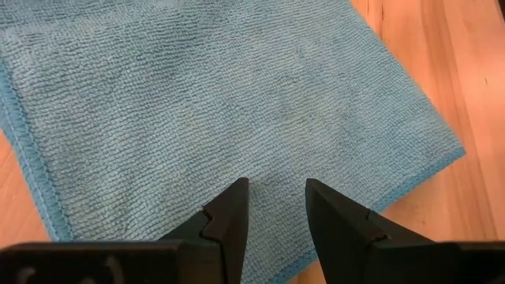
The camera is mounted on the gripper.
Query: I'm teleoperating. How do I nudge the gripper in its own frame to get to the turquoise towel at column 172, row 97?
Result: Left by 1.8 in, up by 1.4 in and forward by 0.6 in.
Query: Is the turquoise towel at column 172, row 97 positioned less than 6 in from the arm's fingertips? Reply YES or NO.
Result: YES.
